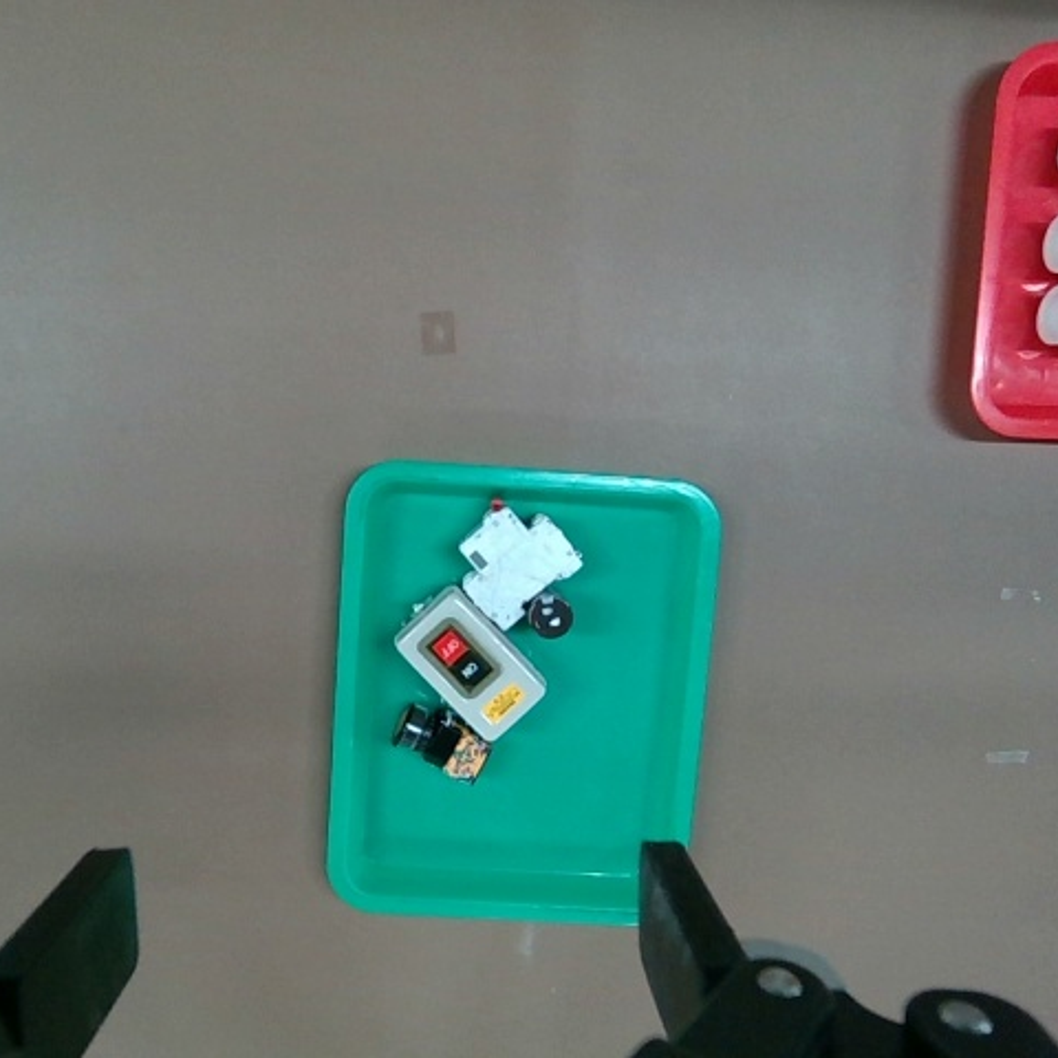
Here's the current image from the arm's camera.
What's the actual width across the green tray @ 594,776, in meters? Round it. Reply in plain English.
The green tray @ 594,776 has a width of 0.26 meters.
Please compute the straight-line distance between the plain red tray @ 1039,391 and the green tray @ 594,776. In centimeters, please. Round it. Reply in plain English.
The 3D distance between the plain red tray @ 1039,391 and the green tray @ 594,776 comes to 43 centimeters.
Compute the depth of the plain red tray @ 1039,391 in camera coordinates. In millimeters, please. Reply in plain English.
From the viewpoint of this photo, the plain red tray @ 1039,391 is 615 millimeters away.
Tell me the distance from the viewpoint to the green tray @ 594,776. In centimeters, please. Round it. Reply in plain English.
The z-distance from the camera to the green tray @ 594,776 is 64 centimeters.
